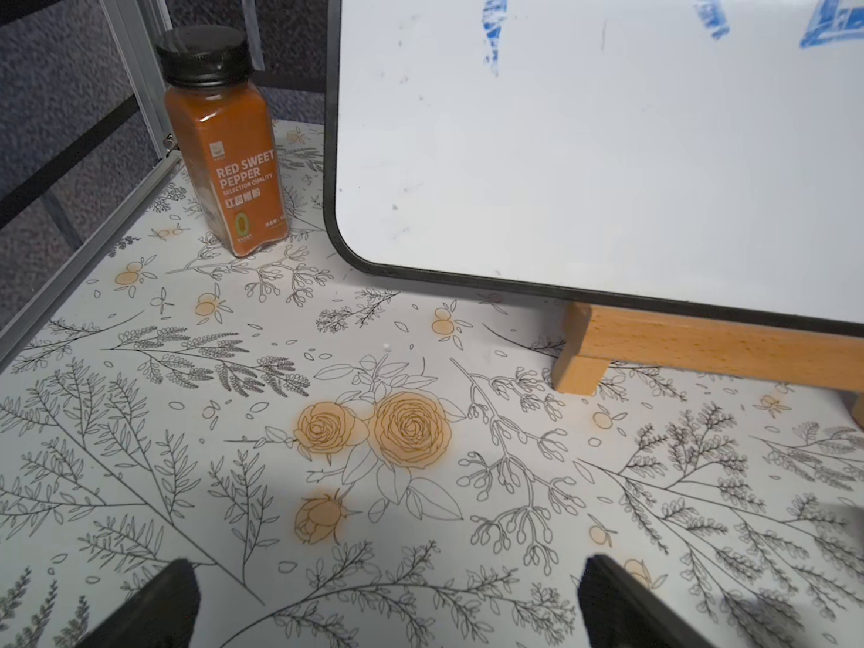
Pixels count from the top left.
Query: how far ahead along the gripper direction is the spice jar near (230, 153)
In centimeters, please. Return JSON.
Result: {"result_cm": 17.0}
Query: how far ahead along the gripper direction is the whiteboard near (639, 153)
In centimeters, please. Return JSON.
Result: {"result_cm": 10.6}
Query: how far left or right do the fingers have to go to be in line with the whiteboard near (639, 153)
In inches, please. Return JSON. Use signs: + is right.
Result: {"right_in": 3.9}
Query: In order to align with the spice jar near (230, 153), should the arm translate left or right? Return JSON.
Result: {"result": "left"}
